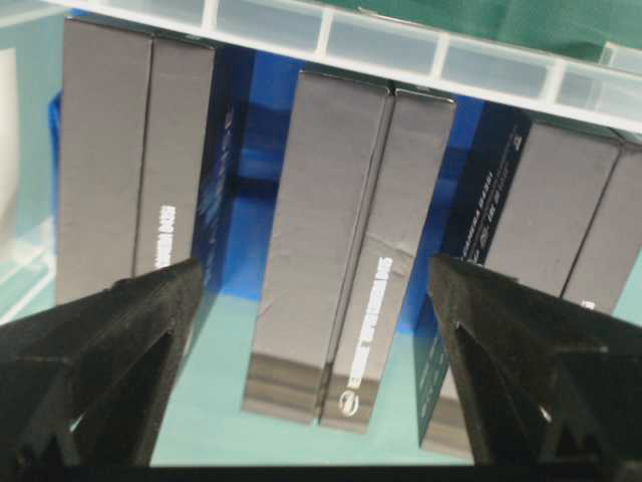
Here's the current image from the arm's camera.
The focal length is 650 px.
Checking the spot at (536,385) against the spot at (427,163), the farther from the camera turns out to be the spot at (427,163).
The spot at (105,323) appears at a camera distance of 104 mm.
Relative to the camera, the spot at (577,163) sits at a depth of 223 mm.
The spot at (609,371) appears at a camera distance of 85 mm.
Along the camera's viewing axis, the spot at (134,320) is 111 mm out.
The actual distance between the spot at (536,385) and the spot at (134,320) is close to 65 mm.
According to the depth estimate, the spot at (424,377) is 303 mm from the camera.
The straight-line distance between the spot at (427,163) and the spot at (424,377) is 119 mm.
